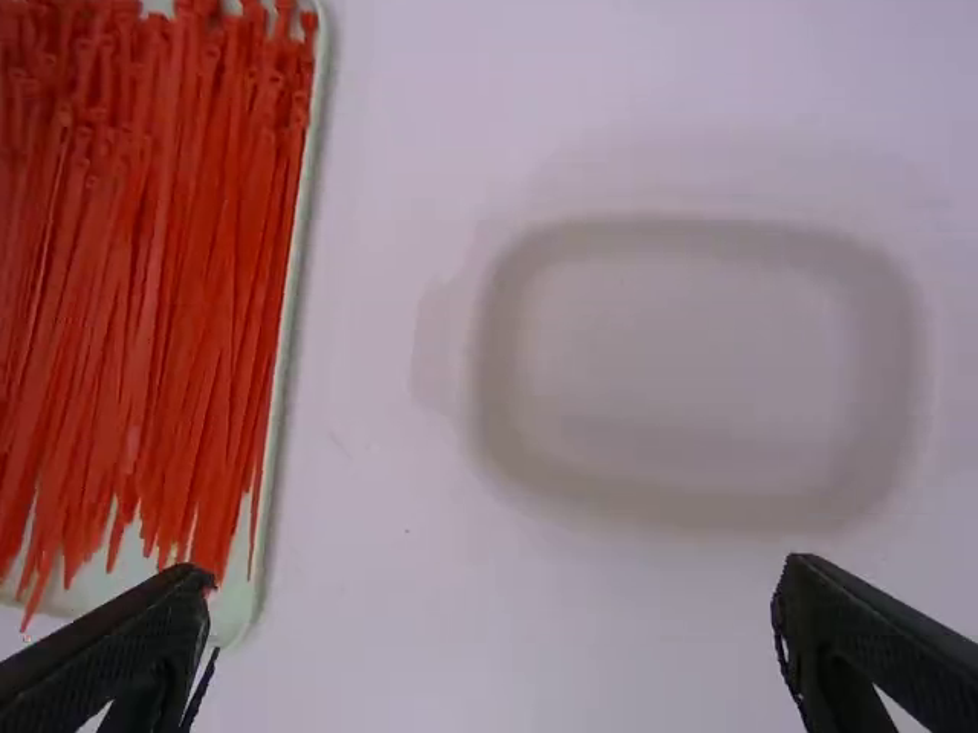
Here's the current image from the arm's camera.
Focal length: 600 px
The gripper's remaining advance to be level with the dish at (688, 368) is 19 cm.
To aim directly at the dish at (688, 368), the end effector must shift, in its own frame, down.
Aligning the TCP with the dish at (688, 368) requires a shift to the right.
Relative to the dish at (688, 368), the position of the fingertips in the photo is lower.
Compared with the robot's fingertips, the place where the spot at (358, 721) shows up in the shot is lower.
